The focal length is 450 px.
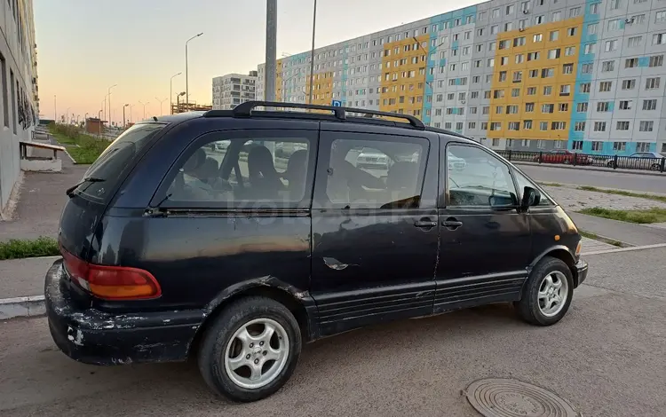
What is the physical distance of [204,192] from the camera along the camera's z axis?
113 inches

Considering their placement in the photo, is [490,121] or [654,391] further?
[490,121]

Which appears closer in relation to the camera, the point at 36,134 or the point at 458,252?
the point at 458,252

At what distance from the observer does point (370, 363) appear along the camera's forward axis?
366 cm

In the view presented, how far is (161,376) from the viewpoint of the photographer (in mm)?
3328

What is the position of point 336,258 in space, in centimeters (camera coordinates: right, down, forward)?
(3, 36, 326)

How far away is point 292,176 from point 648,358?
349cm

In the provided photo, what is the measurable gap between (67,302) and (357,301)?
75.5 inches

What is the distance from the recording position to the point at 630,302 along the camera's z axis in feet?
18.0

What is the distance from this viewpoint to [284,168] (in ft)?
10.5

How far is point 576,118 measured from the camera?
58031 millimetres

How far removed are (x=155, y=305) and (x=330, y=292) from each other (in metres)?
1.20

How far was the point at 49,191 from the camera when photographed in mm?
11906

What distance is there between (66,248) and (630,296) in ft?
20.4

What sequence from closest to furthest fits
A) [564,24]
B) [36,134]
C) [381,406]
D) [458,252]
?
[381,406] < [458,252] < [36,134] < [564,24]

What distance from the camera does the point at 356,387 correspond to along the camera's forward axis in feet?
10.8

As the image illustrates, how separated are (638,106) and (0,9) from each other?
6025cm

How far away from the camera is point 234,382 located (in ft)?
9.68

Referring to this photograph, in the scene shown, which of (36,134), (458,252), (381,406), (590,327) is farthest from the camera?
(36,134)

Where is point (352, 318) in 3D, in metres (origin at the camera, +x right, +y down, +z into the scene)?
(0.15, 0.84, 3.44)

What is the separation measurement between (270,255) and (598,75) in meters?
64.6

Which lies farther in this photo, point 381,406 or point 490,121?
point 490,121

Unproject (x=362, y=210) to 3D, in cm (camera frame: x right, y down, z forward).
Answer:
(22, 2, 340)
